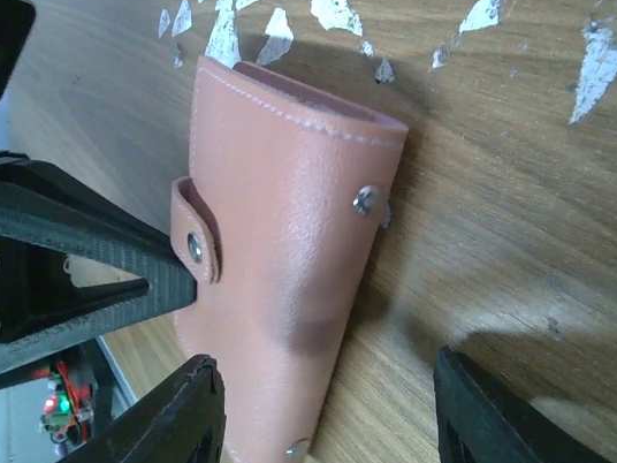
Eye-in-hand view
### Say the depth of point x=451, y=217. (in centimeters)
9 centimeters.

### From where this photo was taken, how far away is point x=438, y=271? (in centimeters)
10 centimeters.

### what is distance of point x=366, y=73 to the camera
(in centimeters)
11 centimeters.

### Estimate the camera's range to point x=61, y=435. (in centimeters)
34 centimeters.

